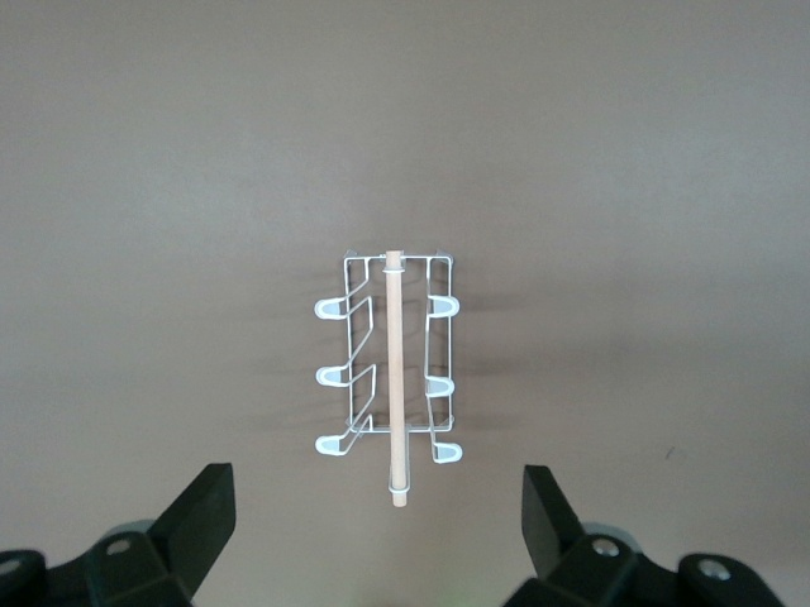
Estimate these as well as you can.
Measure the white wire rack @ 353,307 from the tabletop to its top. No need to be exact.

18 cm

